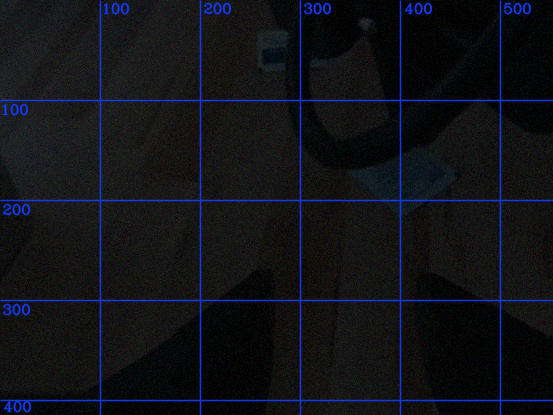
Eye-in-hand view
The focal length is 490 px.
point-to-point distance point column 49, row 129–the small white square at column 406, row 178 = 232 millimetres
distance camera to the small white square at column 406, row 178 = 284 millimetres
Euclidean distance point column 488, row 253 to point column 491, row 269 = 10 millimetres
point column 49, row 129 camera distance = 333 millimetres
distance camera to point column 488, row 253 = 248 millimetres
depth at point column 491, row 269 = 242 millimetres
